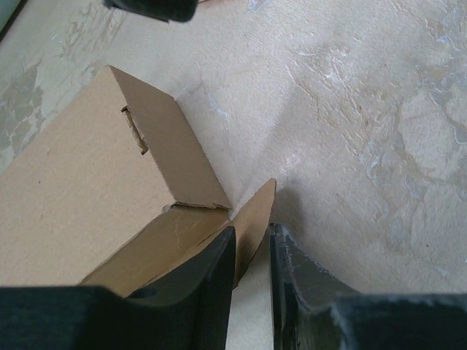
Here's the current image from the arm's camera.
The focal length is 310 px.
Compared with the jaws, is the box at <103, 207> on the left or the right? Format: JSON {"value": "left"}
